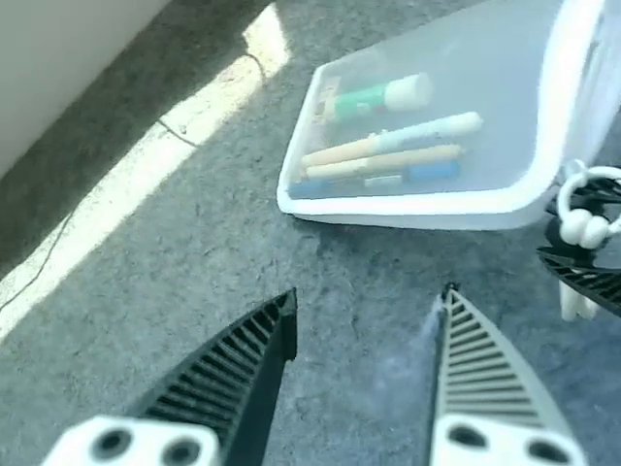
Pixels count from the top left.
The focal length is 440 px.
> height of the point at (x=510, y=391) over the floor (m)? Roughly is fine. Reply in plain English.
Measured up from the floor, the point at (x=510, y=391) is at 0.21 meters.
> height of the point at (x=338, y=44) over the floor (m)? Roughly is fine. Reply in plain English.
The point at (x=338, y=44) is 0.00 meters above the floor.
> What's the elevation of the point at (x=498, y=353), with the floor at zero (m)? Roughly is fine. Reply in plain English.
Relative to the floor, the height of the point at (x=498, y=353) is 0.20 meters.
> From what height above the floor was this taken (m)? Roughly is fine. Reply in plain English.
The camera is 0.31 meters above the floor.
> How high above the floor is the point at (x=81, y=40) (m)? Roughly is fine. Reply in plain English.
Measured up from the floor, the point at (x=81, y=40) is at 0.03 meters.
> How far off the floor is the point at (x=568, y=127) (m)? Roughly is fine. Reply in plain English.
Measured up from the floor, the point at (x=568, y=127) is at 0.15 meters.
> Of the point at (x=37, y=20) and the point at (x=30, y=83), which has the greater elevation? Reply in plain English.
The one that's higher is the point at (x=37, y=20).
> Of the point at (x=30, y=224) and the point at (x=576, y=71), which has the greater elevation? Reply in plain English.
The one that's higher is the point at (x=576, y=71).
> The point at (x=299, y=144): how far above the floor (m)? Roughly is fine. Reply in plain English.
The point at (x=299, y=144) is 0.02 meters above the floor.
